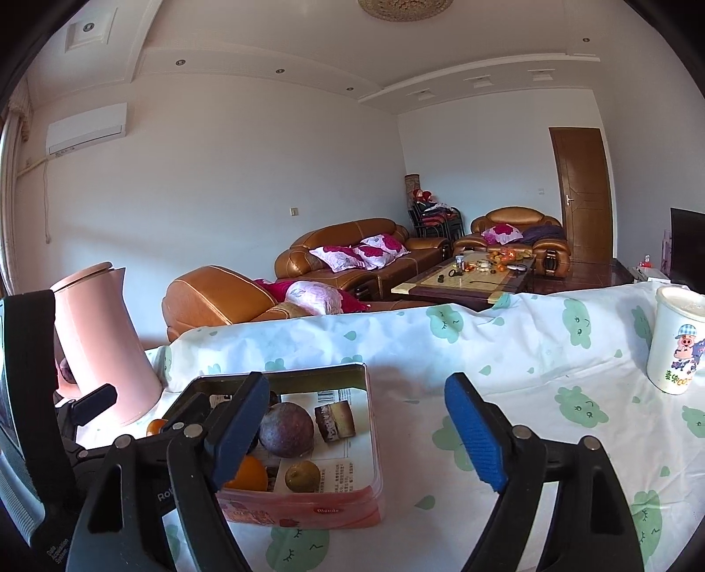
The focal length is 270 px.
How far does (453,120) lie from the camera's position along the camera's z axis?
351.9 centimetres

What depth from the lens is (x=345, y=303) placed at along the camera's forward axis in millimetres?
1508

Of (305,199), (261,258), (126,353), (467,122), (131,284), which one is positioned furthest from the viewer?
(467,122)

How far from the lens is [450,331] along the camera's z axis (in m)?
0.280

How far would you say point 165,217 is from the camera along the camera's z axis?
71.27 inches

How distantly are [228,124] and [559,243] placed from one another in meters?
3.887

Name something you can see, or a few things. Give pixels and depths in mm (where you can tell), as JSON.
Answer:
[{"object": "cartoon pig", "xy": [686, 345]}, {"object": "smooth round purple fruit", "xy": [287, 429], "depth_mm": 192}, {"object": "brown-and-tan cut block", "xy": [336, 421], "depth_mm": 211}]

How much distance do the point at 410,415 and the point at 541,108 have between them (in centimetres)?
475.0

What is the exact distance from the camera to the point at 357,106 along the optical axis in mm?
3384

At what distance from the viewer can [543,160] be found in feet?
9.549

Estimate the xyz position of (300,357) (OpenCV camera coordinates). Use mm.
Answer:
(-65, 64, 312)

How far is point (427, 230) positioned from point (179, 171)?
11.112 ft

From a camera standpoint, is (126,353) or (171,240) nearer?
(126,353)

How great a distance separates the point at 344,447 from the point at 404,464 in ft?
0.185

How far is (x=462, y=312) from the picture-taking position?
0.997 ft

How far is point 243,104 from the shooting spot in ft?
7.049

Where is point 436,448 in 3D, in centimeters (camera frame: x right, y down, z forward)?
(6.6, 11.8, 19.0)

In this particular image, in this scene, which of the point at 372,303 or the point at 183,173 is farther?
the point at 183,173
